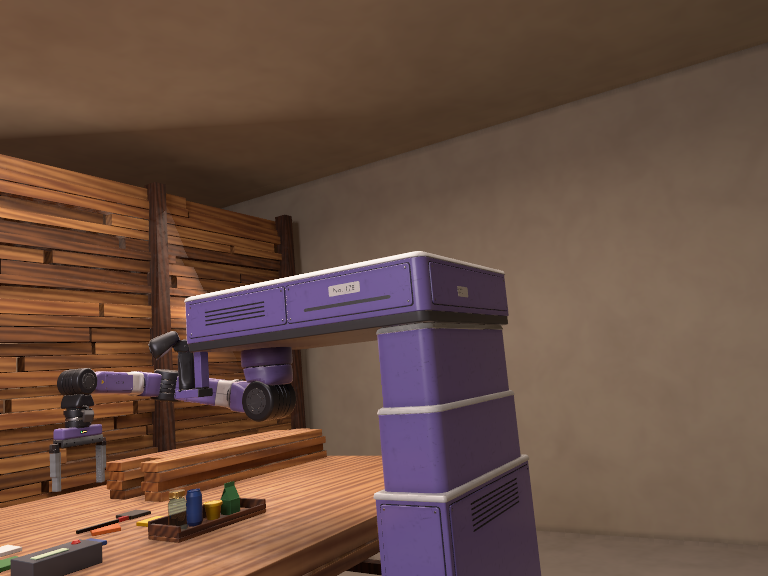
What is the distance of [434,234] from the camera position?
487.8cm

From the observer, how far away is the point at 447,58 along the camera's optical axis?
357.9cm

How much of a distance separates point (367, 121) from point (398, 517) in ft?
11.677

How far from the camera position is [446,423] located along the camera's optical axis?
49.73 inches

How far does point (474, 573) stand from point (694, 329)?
10.342ft

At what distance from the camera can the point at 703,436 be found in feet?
12.353

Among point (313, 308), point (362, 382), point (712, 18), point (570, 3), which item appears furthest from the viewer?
point (362, 382)

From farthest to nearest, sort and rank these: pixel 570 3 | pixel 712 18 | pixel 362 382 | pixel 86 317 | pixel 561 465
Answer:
1. pixel 362 382
2. pixel 561 465
3. pixel 86 317
4. pixel 712 18
5. pixel 570 3

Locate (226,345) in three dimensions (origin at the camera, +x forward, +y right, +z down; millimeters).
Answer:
(1556, -405, 148)

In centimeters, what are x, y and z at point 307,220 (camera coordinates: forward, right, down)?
(560.2, -70.8, -62.5)

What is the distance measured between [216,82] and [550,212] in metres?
2.432

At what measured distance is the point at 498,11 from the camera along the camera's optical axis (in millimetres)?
3142

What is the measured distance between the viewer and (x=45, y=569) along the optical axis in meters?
1.393

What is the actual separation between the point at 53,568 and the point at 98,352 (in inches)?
103.78

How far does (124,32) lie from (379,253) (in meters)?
2.652

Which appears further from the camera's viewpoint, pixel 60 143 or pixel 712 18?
pixel 60 143

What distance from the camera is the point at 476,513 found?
1298mm

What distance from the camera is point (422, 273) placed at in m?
1.268

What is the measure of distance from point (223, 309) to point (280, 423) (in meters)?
3.732

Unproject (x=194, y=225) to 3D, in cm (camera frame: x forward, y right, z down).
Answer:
(456.5, -142.9, -47.1)

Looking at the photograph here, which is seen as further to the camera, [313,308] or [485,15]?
[485,15]

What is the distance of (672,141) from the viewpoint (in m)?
3.975

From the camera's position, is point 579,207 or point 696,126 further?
point 579,207
